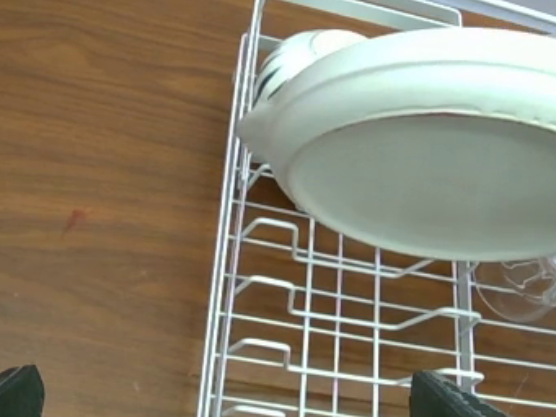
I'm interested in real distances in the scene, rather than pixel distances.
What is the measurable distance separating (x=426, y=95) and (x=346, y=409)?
257 millimetres

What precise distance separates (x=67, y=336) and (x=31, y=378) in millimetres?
283

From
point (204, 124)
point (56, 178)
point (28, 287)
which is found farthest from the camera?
point (204, 124)

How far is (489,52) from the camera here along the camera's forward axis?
23.1 centimetres

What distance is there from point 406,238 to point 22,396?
252mm

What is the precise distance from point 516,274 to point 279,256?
0.162 m

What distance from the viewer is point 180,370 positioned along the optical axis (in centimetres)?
41.2

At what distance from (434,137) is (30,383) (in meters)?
0.192

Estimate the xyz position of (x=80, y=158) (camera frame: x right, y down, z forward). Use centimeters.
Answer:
(-14.4, -3.6, 46.5)

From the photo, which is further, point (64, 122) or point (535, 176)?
point (64, 122)

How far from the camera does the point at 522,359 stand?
476 millimetres

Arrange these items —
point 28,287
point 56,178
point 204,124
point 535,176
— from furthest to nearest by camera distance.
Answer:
1. point 204,124
2. point 56,178
3. point 28,287
4. point 535,176

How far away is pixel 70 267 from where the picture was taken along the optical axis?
1.397 feet

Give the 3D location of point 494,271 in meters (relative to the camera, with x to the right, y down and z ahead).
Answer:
(0.149, 0.044, 0.438)

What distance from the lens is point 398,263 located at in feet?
1.586

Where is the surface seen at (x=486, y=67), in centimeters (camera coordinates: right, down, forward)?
(7.3, -4.9, 23.1)

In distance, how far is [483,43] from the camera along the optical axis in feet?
0.762

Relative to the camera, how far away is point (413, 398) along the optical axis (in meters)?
0.144

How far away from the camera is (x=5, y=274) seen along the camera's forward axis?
16.26 inches

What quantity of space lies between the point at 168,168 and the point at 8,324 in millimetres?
160

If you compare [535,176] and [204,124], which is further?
[204,124]

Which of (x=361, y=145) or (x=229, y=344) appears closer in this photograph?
(x=361, y=145)

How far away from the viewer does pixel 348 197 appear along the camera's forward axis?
12.65 inches
